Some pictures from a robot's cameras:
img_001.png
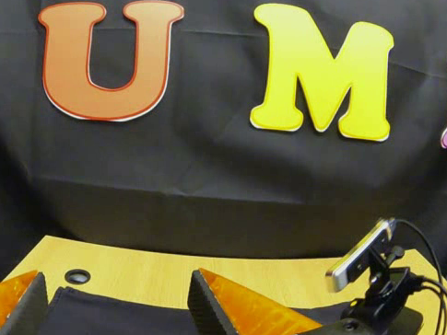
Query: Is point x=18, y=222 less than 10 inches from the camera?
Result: No.
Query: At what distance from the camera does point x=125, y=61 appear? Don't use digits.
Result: Nineteen inches.
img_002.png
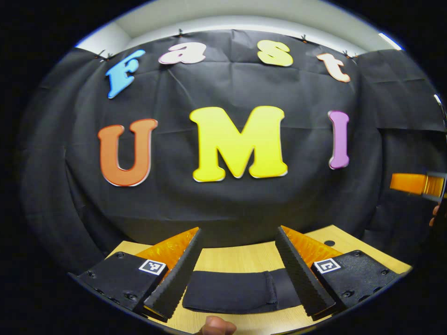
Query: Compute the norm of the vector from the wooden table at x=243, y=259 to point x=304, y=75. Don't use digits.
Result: Thirty-five inches.
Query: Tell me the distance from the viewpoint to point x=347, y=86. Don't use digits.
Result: Nineteen inches.
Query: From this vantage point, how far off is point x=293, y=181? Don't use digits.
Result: Twenty inches.
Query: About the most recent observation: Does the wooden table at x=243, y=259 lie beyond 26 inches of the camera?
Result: No.
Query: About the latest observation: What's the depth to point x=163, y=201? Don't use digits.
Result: Nineteen inches.
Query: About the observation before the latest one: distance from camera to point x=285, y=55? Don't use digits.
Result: Nineteen inches.
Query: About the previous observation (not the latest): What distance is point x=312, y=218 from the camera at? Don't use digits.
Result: Twenty-three inches.
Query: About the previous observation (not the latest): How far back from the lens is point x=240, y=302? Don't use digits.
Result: Four inches.
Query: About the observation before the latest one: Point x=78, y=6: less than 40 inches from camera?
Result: Yes.
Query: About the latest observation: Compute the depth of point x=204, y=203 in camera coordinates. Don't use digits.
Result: Nineteen inches.
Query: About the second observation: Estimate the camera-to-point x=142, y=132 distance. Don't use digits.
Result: Nineteen inches.
